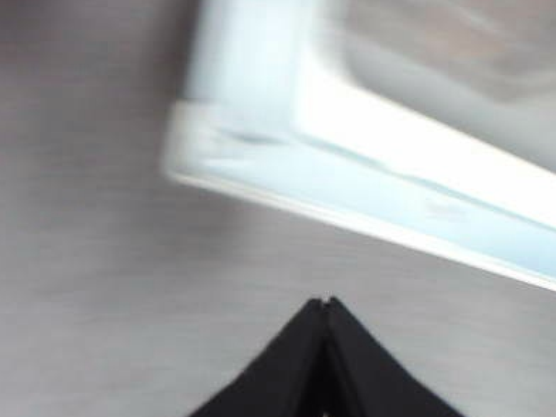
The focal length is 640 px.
Question: How far would I have to move to get from pixel [423, 158] to the table located at [30, 274] in a straight line? In cm, please.
Answer: 12.0

Question: pixel [461, 61] or the table located at [30, 274] nearer to camera
Answer: table located at [30, 274]

Question: Out of pixel [256, 231] and pixel [3, 291], which one is the farther away?
Answer: pixel [256, 231]

